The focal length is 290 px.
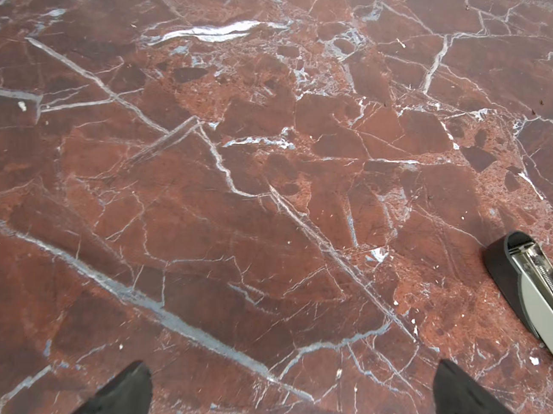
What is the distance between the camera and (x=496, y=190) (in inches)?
9.07

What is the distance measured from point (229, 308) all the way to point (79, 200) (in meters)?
0.123

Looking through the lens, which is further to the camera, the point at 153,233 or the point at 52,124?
the point at 52,124

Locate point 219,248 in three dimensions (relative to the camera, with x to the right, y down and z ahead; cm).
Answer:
(-3.8, 2.7, 19.8)

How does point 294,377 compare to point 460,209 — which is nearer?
point 294,377

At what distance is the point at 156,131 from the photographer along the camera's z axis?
22.6 centimetres

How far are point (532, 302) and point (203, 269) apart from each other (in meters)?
0.219

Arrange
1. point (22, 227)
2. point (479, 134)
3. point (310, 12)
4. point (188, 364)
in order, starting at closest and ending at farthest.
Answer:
1. point (188, 364)
2. point (22, 227)
3. point (479, 134)
4. point (310, 12)

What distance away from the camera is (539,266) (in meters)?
0.180

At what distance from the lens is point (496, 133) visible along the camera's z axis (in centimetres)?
25.1

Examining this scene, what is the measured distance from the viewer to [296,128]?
0.236 metres

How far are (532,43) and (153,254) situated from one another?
41.8cm

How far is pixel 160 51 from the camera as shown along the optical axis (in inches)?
9.94

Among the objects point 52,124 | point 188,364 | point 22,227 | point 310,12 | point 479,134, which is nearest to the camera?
point 188,364

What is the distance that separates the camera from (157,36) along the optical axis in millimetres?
258

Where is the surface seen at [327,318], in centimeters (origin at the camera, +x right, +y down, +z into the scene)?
(3.4, 6.9, 18.7)

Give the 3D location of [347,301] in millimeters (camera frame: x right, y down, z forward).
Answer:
(48, 60, 192)

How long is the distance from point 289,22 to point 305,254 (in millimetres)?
209

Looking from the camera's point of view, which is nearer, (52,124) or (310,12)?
(52,124)

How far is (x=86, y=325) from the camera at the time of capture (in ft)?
0.581

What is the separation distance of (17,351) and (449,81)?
1.240 feet

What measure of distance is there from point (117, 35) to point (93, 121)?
82 millimetres

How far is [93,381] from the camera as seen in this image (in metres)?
0.167
